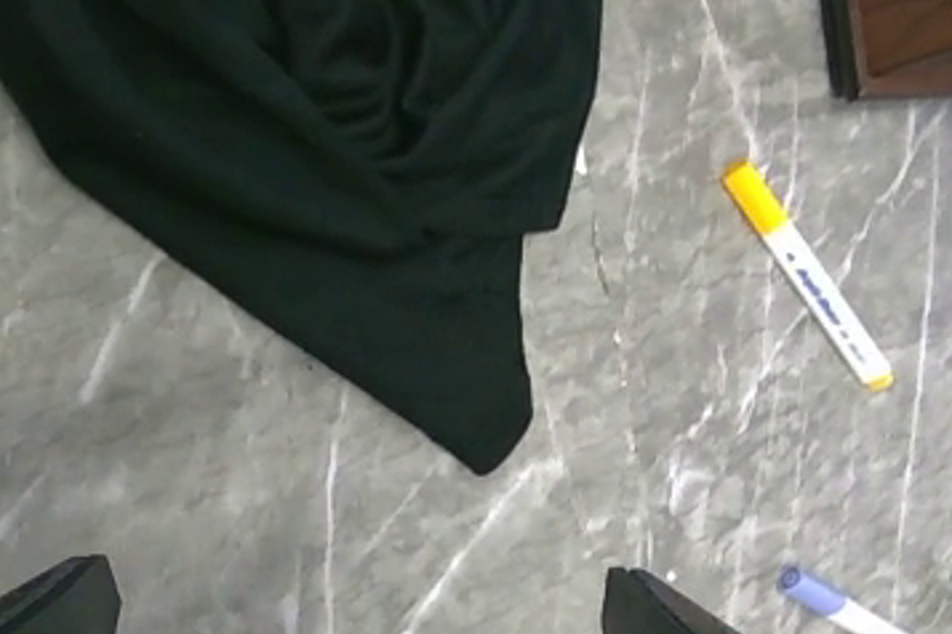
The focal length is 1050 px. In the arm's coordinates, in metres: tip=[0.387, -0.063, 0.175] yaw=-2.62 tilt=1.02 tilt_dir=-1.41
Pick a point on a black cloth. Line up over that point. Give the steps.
Black cloth: pixel (300, 41)
Spot straight below the gripper: (90, 542)
Error right in the picture: about 0.043 m
Error up in the picture: about 0.138 m
Picture right, in the arm's axes = (cos(yaw), sin(yaw)) = (cos(-2.62), sin(-2.62)) = (-0.867, -0.498)
Picture up, in the arm's axes = (-sin(yaw), cos(yaw)) = (0.498, -0.867)
Move = error right * picture right + error up * picture up = 0.043 * (-0.867, -0.498) + 0.138 * (0.498, -0.867) = (0.031, -0.141) m
New position = tip + move = (0.387, -0.063) + (0.031, -0.141) = (0.418, -0.204) m
Length of the move = sqrt(0.031^2 + (-0.141)^2) = 0.144 m
Lined up before moving (within 0.02 m)? 0.144 >= 0.02, so no
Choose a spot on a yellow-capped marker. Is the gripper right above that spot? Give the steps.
Yellow-capped marker: pixel (809, 281)
Spot straight below the gripper: (90, 542)
Error right in the picture: about 0.286 m
Error up in the picture: about 0.104 m
Picture right, in the arm's axes = (cos(yaw), sin(yaw)) = (cos(-2.62), sin(-2.62)) = (-0.867, -0.498)
Picture up, in the arm's axes = (-sin(yaw), cos(yaw)) = (0.498, -0.867)
Move = error right * picture right + error up * picture up = 0.286 * (-0.867, -0.498) + 0.104 * (0.498, -0.867) = (-0.196, -0.233) m
New position = tip + move = (0.387, -0.063) + (-0.196, -0.233) = (0.191, -0.296) m
Length of the move = sqrt((-0.196)^2 + (-0.233)^2) = 0.304 m
Lined up (within 0.02 m)? 0.304 >= 0.02, so no
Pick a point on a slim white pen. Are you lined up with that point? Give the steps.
Slim white pen: pixel (804, 587)
Spot straight below the gripper: (90, 542)
Error right in the picture: about 0.288 m
Error up in the picture: about -0.021 m
Picture right, in the arm's axes = (cos(yaw), sin(yaw)) = (cos(-2.62), sin(-2.62)) = (-0.867, -0.498)
Picture up, in the arm's axes = (-sin(yaw), cos(yaw)) = (0.498, -0.867)
Move = error right * picture right + error up * picture up = 0.288 * (-0.867, -0.498) + (-0.021) * (0.498, -0.867) = (-0.260, -0.125) m
New position = tip + move = (0.387, -0.063) + (-0.260, -0.125) = (0.127, -0.188) m
Length of the move = sqrt((-0.260)^2 + (-0.125)^2) = 0.288 m
Lined up (within 0.02 m)? 0.288 >= 0.02, so no
